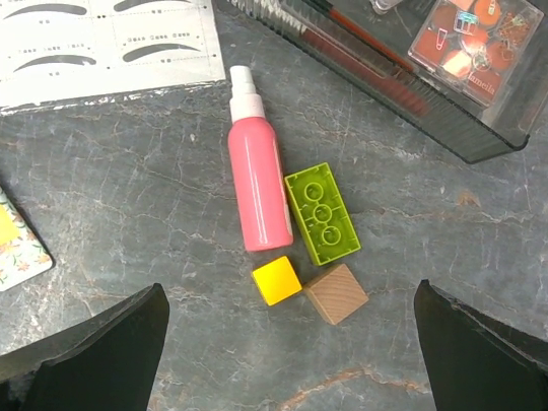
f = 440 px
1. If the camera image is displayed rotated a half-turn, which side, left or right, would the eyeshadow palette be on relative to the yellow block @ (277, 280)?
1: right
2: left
2
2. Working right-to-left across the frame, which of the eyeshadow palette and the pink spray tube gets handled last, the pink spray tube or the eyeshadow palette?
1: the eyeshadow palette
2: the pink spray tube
2
